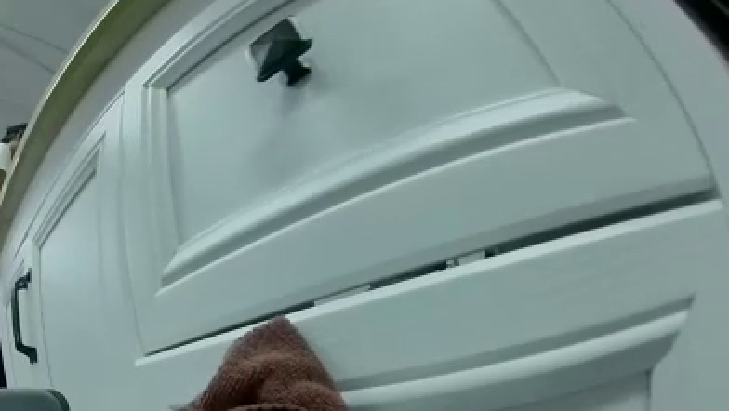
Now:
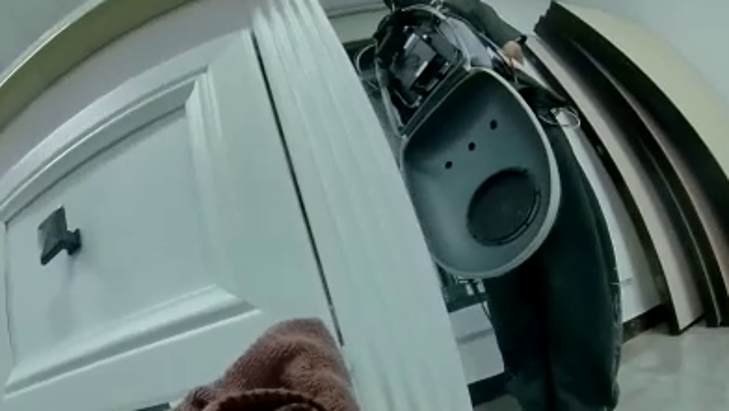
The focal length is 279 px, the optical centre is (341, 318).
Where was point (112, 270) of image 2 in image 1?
[367, 87]
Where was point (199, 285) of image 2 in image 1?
[529, 93]
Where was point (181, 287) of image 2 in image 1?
[499, 94]
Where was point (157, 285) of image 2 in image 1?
[456, 94]
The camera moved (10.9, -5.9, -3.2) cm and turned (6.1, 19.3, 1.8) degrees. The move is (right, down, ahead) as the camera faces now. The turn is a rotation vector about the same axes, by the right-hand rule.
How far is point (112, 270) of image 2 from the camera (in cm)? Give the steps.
Match in image 1: (367, 87)
Lens distortion: too large to triangulate
Depth by eye ~ 13.9 cm
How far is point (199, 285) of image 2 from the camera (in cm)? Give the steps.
Match in image 1: (529, 93)
Lens distortion: too large to triangulate
Depth by eye ~ 13.4 cm
